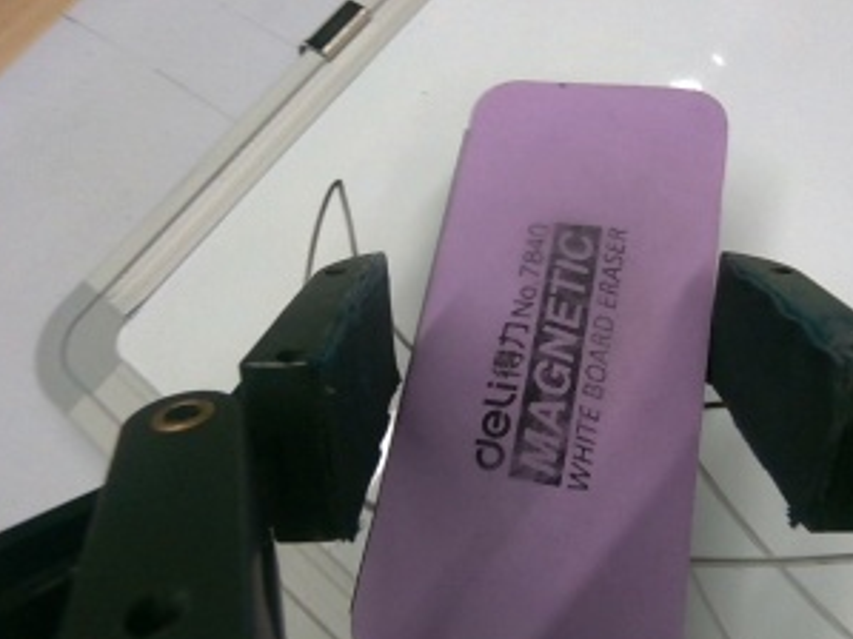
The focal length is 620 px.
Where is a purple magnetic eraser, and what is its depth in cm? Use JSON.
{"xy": [526, 569], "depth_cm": 8.8}
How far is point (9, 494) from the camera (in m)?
0.15
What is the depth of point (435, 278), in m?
0.10
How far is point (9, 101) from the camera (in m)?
0.20
